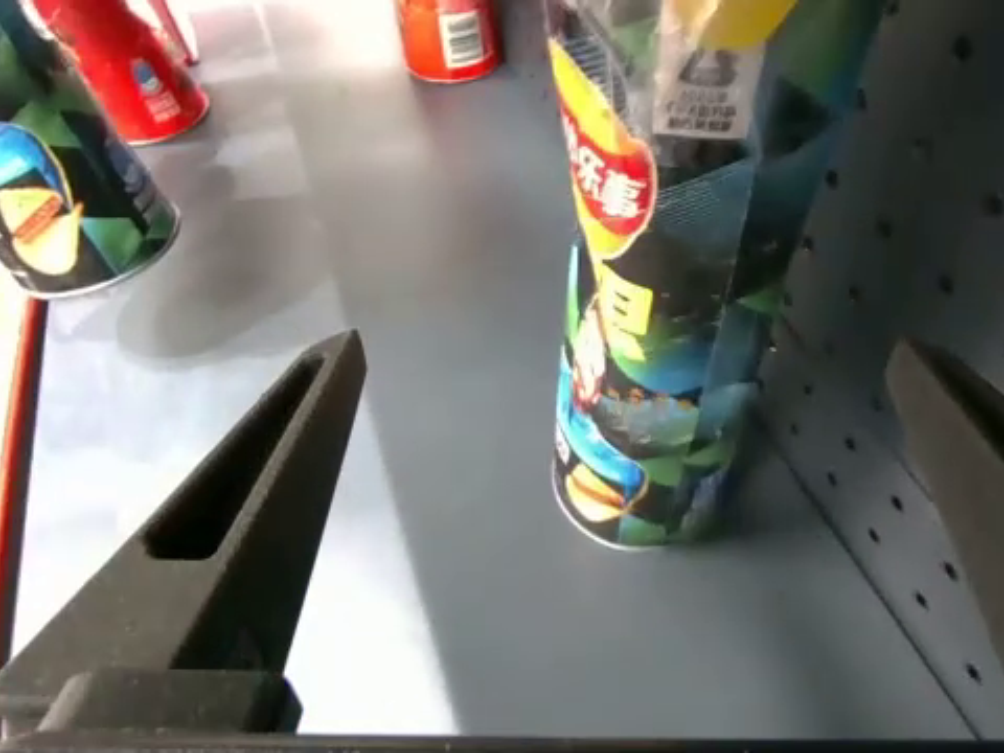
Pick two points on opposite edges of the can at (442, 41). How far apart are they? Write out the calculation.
Physical span ~ 6.2 cm
Endpoints: (402, 41), (496, 41)
Span in pixels = 496 - 402 = 94 px
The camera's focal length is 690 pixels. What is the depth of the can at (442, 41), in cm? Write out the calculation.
Depth = focal length * physical span / span in pixels = 690 * 6.2 / 94 = 45.5 cm
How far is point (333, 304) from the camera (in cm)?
35.8
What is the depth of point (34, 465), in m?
0.30
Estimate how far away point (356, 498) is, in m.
0.29
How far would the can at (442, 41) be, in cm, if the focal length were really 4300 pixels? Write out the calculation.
Depth = focal length * physical span / span in pixels = 4300 * 6.2 / 94 = 283.6 cm
